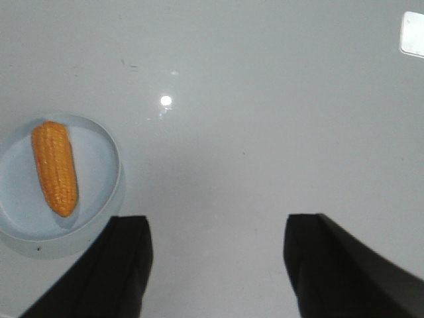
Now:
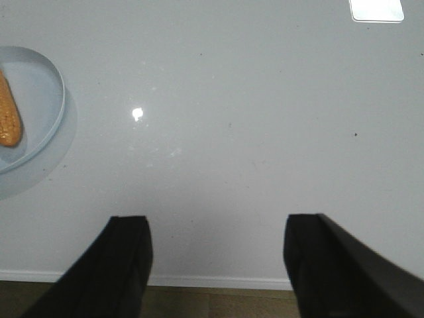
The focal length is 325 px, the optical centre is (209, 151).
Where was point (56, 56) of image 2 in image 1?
[117, 128]
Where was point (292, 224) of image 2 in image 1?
on the gripper
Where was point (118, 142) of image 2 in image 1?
[158, 227]
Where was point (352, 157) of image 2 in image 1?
hidden
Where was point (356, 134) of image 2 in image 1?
hidden
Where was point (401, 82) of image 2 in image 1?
[420, 222]
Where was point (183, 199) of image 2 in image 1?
[205, 297]
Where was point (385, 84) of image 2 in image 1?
[405, 221]
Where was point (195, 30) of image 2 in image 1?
[243, 126]
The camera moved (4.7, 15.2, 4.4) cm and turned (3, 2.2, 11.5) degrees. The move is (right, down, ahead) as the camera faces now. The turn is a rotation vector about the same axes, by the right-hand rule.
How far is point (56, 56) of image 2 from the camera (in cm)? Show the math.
Match in image 1: (117, 128)
Lens distortion: small
Without the rotation = (117, 128) rotated by (-3, -2.2, -11.5) degrees = (102, 165)
Shift in y = 165 - 56 = 109 px
Pixels from centre = 165 - 151 = 14 px
Depth = (focal length * move down - pixels from centre * move ahead) / shift = (325 * 15.2 - 14 * 4.4) / 109 = (4940 - 61.6) / 109 = 4878.4 / 109 = 44.8 cm
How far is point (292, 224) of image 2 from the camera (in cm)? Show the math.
Match in image 1: it moves with the camera, so can't triangulate
Estimated depth ~ 10.3 cm
